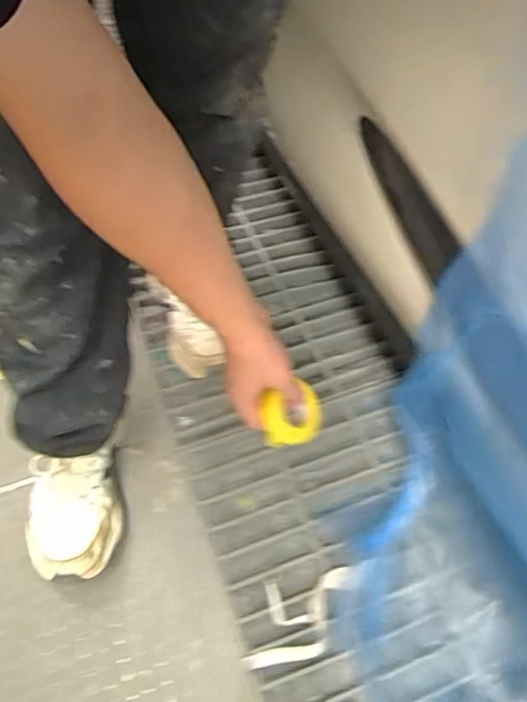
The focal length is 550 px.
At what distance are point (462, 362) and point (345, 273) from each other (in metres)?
0.540

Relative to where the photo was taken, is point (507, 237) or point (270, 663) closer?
point (507, 237)

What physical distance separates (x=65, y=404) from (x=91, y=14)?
1.307ft

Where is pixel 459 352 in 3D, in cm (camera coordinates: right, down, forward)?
(18.0, 0.1, 50.5)

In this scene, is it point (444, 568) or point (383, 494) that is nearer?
point (444, 568)

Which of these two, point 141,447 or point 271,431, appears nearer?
point 271,431

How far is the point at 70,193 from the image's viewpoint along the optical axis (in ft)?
1.226

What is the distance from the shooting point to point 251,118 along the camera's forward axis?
2.201 ft

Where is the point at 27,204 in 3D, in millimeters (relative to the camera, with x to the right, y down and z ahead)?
(-185, -115, 430)

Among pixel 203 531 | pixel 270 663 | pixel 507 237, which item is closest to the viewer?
pixel 507 237

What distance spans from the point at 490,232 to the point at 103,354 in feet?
1.364

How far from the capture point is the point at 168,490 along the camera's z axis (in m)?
0.735

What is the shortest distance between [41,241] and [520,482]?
1.541 feet

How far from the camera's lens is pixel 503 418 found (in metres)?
0.478

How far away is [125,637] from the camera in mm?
657

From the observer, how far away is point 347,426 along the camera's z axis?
2.628 ft

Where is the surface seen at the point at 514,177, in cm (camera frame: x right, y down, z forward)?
(17.2, -11.9, 37.6)

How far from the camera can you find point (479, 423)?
52.1 cm

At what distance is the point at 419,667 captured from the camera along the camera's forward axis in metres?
0.660

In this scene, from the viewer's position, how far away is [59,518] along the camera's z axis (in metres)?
0.640

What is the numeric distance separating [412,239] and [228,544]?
17.66 inches

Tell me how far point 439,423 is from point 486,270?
243 millimetres

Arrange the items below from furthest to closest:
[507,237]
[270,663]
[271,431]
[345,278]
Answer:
[345,278] > [270,663] > [271,431] > [507,237]
